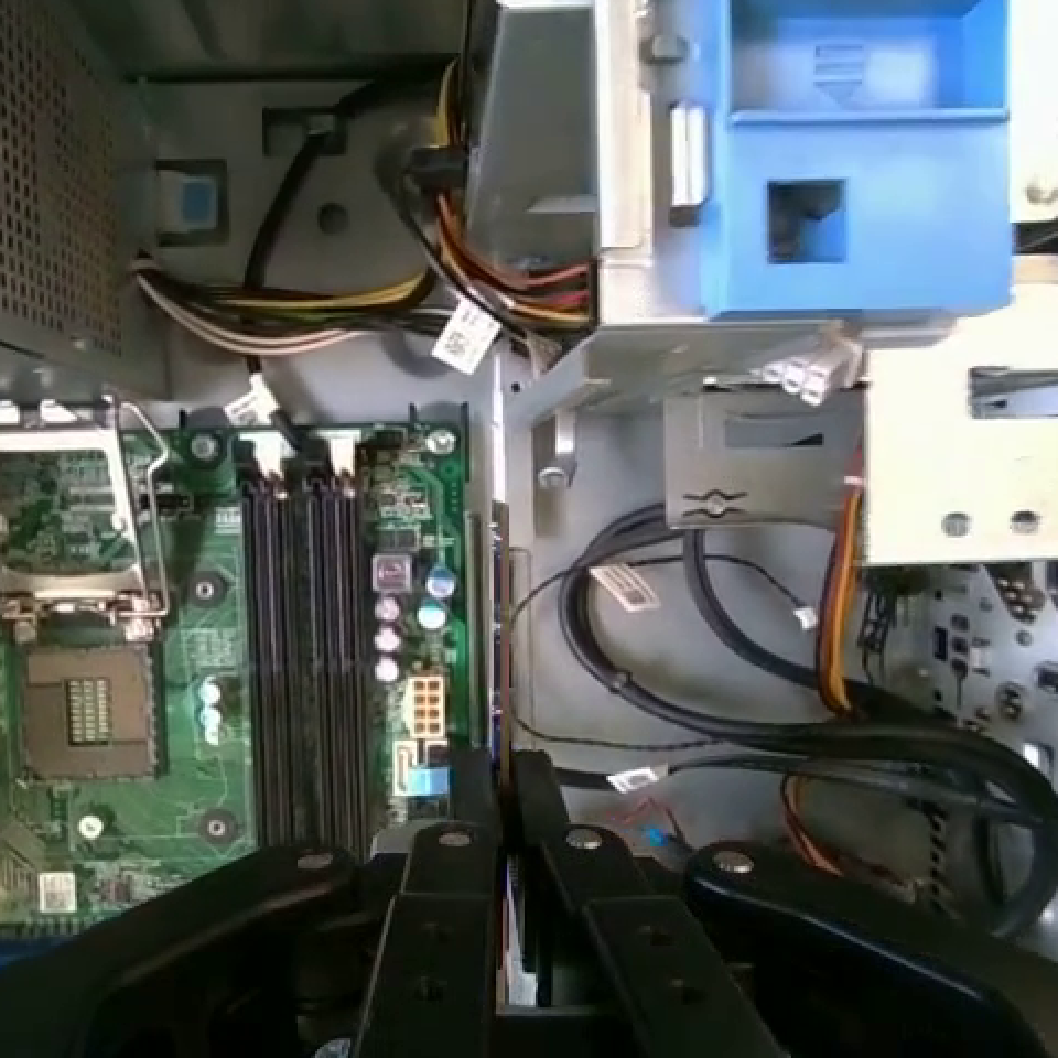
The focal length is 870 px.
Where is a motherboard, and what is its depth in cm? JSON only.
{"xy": [1, 743], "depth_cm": 26.7}
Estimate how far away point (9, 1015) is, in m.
0.077
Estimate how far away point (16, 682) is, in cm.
26.6
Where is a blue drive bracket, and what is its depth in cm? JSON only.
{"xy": [858, 115], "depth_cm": 11.0}
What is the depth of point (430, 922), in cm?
9.1
